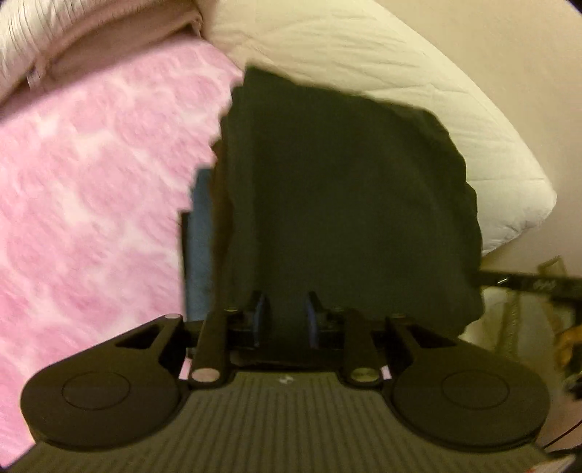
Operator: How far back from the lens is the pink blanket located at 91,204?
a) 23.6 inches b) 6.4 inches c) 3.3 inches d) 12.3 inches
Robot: d
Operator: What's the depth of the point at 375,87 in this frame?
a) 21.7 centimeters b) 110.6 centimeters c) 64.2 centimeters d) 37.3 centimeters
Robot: d
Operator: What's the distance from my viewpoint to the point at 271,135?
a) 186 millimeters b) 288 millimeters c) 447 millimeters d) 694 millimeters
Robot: a
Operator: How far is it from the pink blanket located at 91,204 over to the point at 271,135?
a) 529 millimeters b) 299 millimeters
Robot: b
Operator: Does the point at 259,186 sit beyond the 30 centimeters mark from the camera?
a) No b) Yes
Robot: a
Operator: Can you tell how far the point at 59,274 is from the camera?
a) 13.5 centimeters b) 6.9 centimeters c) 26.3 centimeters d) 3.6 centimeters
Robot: c
